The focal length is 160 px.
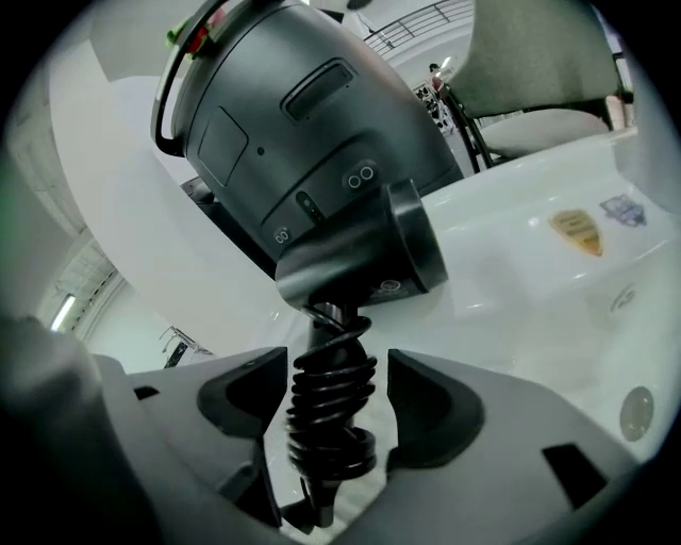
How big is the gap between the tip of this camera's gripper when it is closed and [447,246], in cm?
13.5

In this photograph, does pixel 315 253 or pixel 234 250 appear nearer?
pixel 315 253

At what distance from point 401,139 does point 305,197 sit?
0.216 meters

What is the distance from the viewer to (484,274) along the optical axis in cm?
10.0

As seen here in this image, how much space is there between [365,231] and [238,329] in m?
0.395

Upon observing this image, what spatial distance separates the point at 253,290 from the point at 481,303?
453mm

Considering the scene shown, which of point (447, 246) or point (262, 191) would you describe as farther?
point (262, 191)

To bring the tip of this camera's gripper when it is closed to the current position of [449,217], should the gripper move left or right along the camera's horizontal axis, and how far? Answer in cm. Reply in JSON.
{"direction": "right", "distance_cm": 12.4}

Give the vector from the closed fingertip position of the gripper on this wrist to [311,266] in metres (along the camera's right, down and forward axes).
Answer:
(-0.015, -0.055, 0.016)

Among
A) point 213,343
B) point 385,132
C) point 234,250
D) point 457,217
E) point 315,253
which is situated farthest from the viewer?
point 234,250

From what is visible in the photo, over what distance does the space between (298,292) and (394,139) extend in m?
0.290

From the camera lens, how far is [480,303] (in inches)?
3.59

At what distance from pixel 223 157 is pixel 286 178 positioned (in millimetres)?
176

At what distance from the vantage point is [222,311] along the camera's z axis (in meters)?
0.323

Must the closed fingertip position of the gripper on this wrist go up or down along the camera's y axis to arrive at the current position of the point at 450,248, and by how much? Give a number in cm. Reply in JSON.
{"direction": "up", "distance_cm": 7.3}

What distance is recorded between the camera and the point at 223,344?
0.992 feet

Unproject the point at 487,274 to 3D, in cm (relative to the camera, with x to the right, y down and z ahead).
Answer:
(11.3, 0.3, 9.8)

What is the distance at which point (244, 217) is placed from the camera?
394 mm

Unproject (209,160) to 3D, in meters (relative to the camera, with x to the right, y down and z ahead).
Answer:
(-0.329, -0.275, 0.289)

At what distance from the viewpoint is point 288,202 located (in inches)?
13.27

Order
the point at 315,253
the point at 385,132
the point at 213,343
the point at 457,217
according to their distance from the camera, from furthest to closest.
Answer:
1. the point at 213,343
2. the point at 385,132
3. the point at 457,217
4. the point at 315,253

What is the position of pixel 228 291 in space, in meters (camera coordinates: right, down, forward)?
(-0.274, 0.052, 0.347)

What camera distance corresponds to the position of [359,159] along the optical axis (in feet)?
0.836

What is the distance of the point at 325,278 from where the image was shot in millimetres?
121

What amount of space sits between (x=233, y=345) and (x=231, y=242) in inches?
10.37

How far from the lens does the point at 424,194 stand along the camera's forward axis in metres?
0.276
